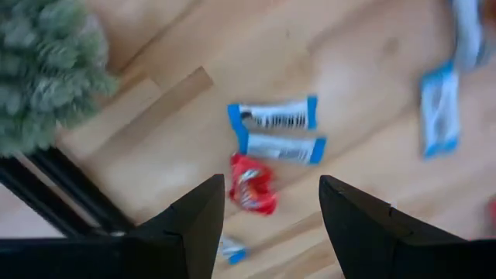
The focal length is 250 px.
If you numbered the plant @ x=54, y=76 and the red packet @ x=252, y=194 from left to right, which would get number 1: the red packet @ x=252, y=194 or the plant @ x=54, y=76? Return JSON. -> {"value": "the plant"}
With only leftward moves allowed in the camera's view, which of the red packet @ x=252, y=194 or the plant @ x=54, y=76 should be moved to close the gap between them? Return JSON. -> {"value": "the red packet"}
